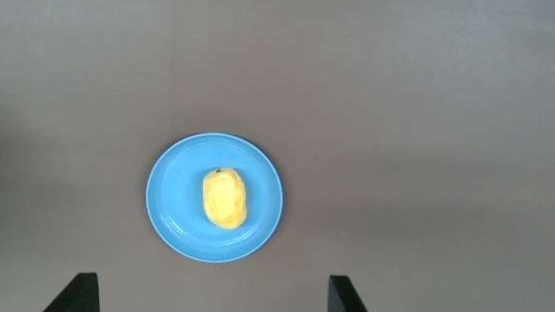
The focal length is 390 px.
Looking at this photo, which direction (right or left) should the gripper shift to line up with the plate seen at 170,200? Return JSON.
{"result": "left"}

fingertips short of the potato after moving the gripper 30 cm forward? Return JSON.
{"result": true}

